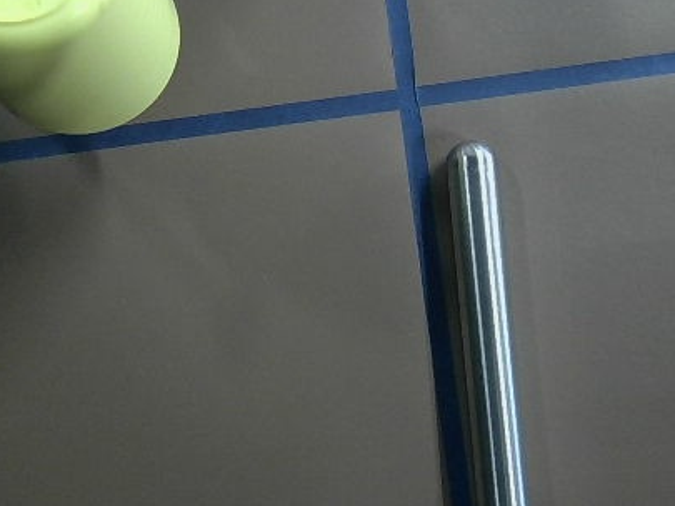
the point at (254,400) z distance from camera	37 cm
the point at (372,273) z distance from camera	37 cm
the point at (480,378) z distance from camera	36 cm
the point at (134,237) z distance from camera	37 cm
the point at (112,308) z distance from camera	37 cm
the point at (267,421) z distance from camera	37 cm
